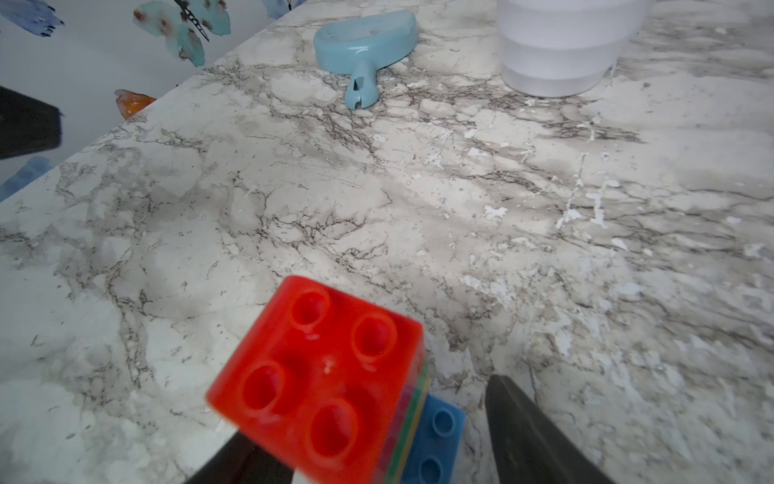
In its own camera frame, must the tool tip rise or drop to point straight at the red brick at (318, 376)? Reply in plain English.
Shift up, then it points at the red brick at (318, 376).

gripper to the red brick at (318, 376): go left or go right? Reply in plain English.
Left, no doubt.

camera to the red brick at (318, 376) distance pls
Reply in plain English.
Estimated at 2.5 inches.

